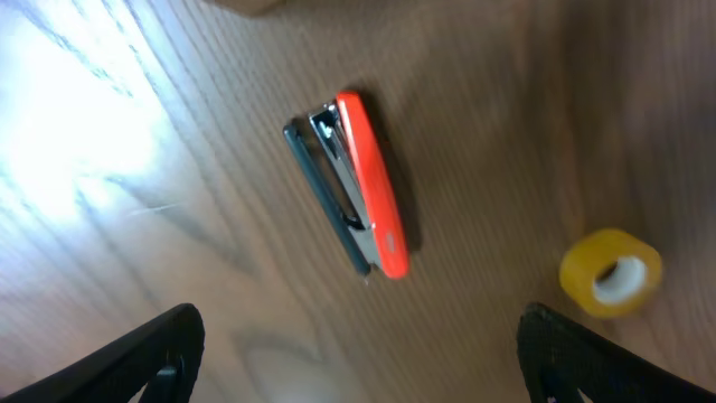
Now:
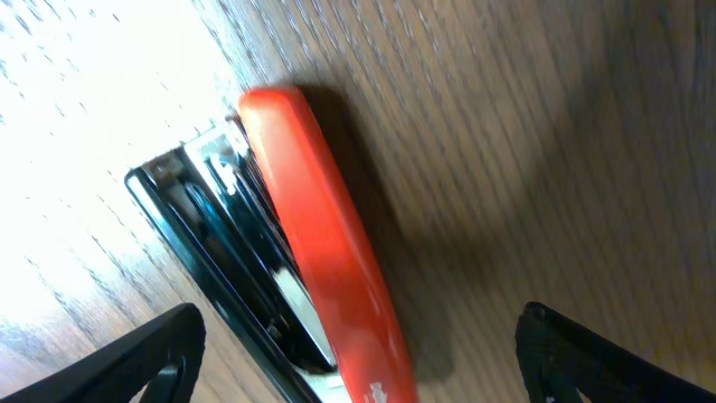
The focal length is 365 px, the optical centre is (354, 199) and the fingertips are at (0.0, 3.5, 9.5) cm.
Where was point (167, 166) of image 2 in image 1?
[300, 125]
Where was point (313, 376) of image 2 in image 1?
[356, 230]
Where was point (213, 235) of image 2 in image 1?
[317, 157]
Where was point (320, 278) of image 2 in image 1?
[364, 169]
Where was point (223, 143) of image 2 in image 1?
[326, 116]
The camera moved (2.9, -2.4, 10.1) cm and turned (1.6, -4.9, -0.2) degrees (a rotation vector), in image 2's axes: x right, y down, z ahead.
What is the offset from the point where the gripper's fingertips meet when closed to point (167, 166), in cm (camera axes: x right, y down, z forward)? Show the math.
Match in image 1: (300, 125)
Lens distortion: small
Without the rotation = (300, 125) rotated by (-1.6, 4.9, 0.2) degrees = (332, 136)
Disparity in x = 332 − 167 = 165 px
Pixels from centre = 332 − 354 = -22 px
Depth = (focal length × move right − pixels from centre × move ahead) / disparity = (365 × 2.9 − (-22) × 10.1) / 165 = (1058.5 − (-222.2)) / 165 = 1280.7 / 165 = 7.8 cm
Right of the camera = (x − centre x) × depth / focal length = (167 − 354) × 7.8 / 365 = -4.0 cm
Down from the camera = (y − centre y) × depth / focal length = (166 − 199) × 7.8 / 365 = -0.7 cm
From the fingertips = (right, down, depth) − fingertips = (-4.0, -0.7, 7.8) − (0.0, 3.5, 9.5) = (-4.0, -4.2, -1.7) cm
Between the fingers? no
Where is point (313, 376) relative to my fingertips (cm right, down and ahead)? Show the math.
Match in image 1: (356, 230)
Lens distortion: small
Without the rotation = (356, 230) rotated by (-1.6, 4.9, 0.2) degrees = (387, 241)
Disparity in y = 241 − 376 = -135 px
Pixels from centre = 241 − 199 = 42 px
Depth = (focal length × move down − pixels from centre × move ahead) / disparity = (365 × (-2.4) − 42 × 10.1) / (-135) = (-876 − 424.2) / (-135) = -1300.2 / (-135) = 9.6 cm
Right of the camera = (x − centre x) × depth / focal length = (313 − 354) × 9.6 / 365 = -1.1 cm
Down from the camera = (y − centre y) × depth / focal length = (376 − 199) × 9.6 / 365 = 4.7 cm
From the fingertips = (right, down, depth) − fingertips = (-1.1, 4.7, 9.6) − (0.0, 3.5, 9.5) = (-1.1, 1.2, 0.1) cm
Between the fingers? maybe
